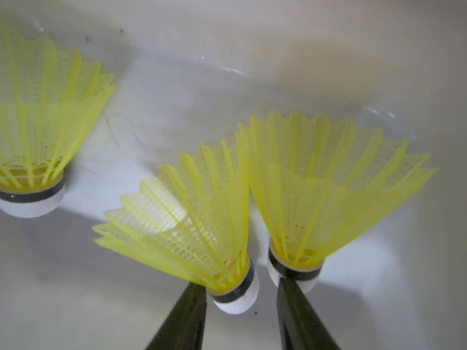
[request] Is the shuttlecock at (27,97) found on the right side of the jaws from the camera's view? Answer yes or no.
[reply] No
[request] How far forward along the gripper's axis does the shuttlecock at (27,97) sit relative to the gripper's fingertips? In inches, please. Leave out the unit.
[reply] 1.7
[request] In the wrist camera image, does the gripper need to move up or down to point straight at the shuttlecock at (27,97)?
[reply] up
